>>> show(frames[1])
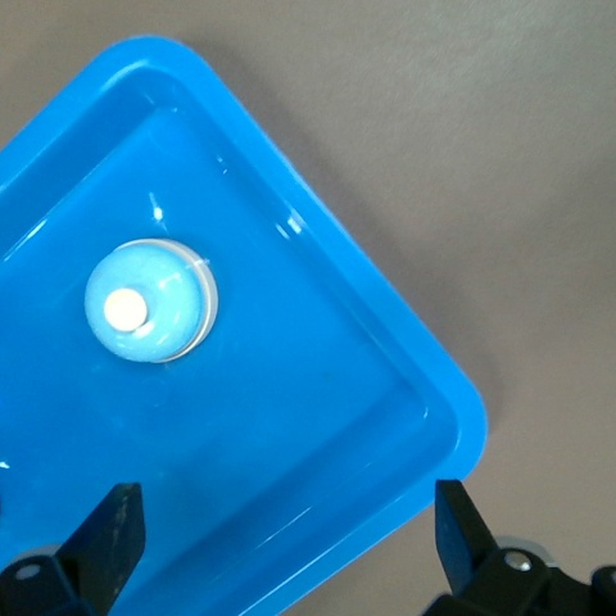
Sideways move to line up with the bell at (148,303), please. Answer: It's 2.7 inches left.
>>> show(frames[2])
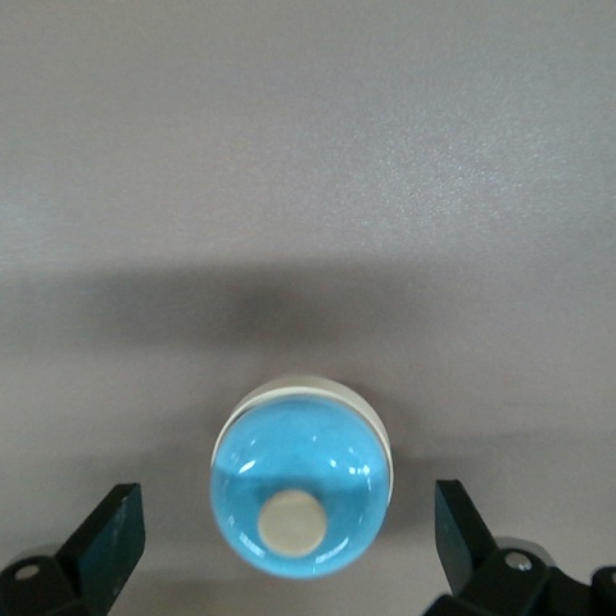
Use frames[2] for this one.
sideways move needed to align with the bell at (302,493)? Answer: It's 0.2 inches right.
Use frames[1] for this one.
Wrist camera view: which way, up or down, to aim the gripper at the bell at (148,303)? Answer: Camera frame says up.
